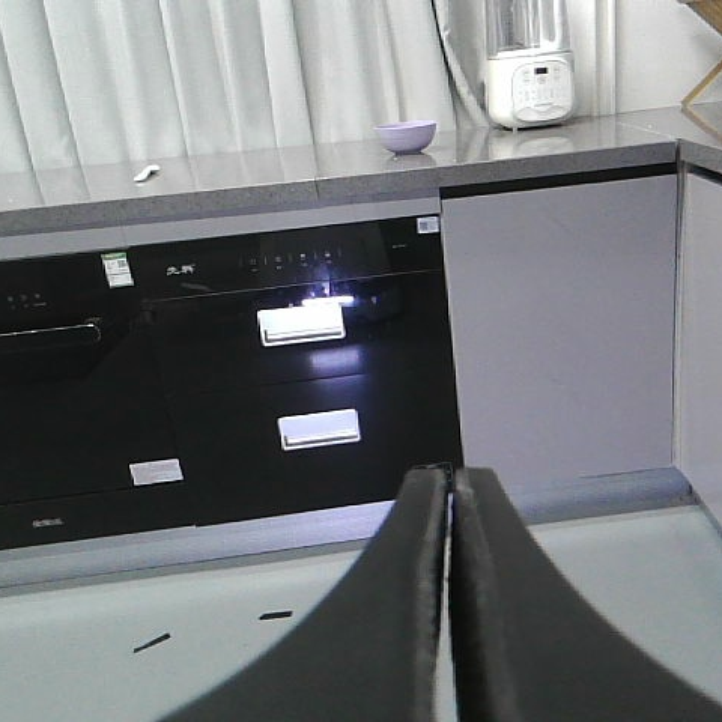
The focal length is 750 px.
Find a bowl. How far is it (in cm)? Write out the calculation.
Pixel: (408, 136)
Edge pixels: (381, 140), (433, 134)
Size in the image = √((433 − 381)² + (140 − 134)²) = 52 px
True size ≈ 11.0 cm
Depth = focal length × true size ÷ size in the image = 750 × 11.0 ÷ 52 = 158.7 cm
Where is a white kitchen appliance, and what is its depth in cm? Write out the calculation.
Pixel: (528, 30)
Edge pixels: (488, 63), (572, 63)
Size in the image = 572 − 488 = 84 px
True size ≈ 20.5 cm
Depth = focal length × true size ÷ size in the image = 750 × 20.5 ÷ 84 = 183.0 cm
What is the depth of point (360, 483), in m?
1.654
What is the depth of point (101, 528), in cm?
163.4
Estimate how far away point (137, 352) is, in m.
1.495
